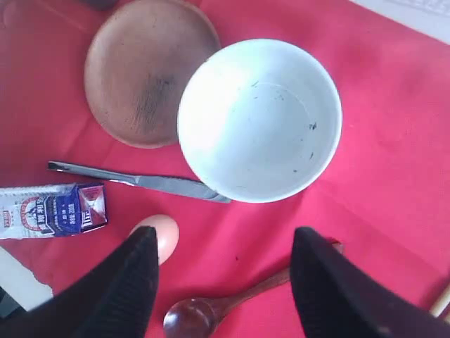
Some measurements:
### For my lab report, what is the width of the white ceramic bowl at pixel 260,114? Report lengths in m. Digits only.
0.126

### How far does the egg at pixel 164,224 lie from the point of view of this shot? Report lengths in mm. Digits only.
314

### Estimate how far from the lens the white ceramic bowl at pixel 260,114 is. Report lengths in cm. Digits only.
31.5

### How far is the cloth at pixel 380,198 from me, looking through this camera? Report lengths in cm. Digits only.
28.6

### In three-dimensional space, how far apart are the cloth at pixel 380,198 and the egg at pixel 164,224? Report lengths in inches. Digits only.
7.3

